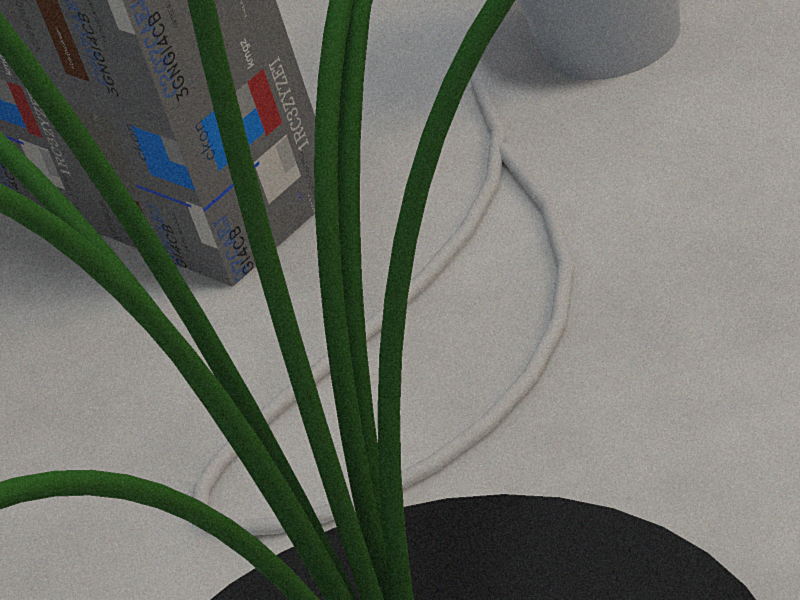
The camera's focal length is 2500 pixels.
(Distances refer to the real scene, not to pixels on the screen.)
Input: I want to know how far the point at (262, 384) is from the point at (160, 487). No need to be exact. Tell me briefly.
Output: Straight line: 0.40 m.
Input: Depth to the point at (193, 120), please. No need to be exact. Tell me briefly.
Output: It's roughly 0.81 m from the lens.
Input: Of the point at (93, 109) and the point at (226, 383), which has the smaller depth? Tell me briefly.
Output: The point at (226, 383) is closer.
